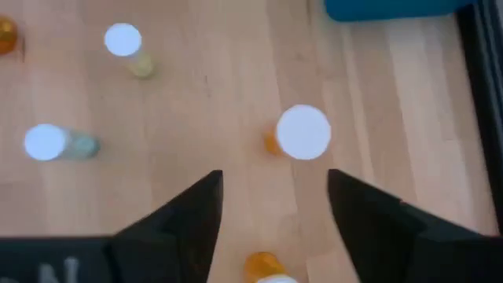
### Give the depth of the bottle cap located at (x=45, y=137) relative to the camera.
Around 17.7 centimetres

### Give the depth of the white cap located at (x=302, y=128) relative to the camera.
Around 20.1 centimetres

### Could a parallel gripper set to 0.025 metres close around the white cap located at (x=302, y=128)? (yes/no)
No

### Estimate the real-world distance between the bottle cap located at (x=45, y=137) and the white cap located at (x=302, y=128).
Around 18.6 centimetres

